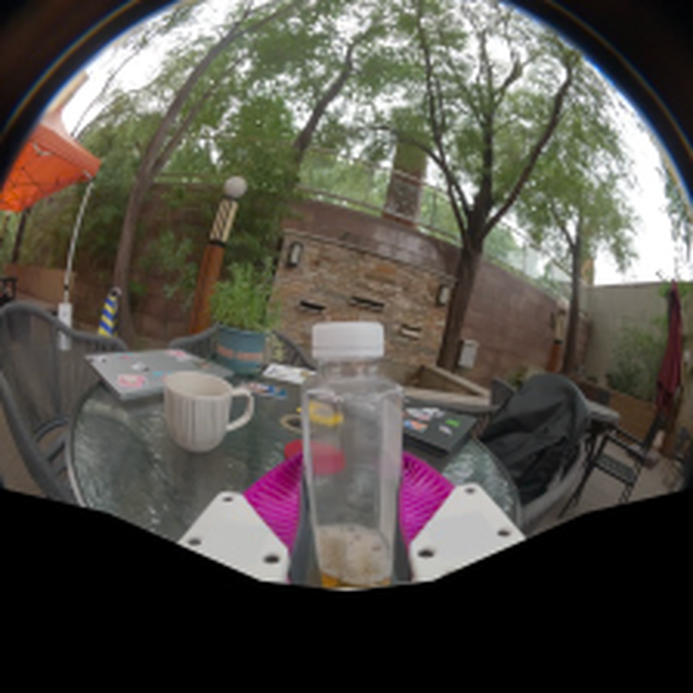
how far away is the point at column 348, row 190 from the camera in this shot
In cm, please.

316.4

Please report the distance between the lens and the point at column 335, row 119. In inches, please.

110.6

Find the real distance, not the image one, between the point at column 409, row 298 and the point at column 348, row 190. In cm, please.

170.6

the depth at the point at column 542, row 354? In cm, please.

469.3

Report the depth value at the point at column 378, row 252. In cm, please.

341.1

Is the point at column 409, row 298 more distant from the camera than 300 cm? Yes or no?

yes

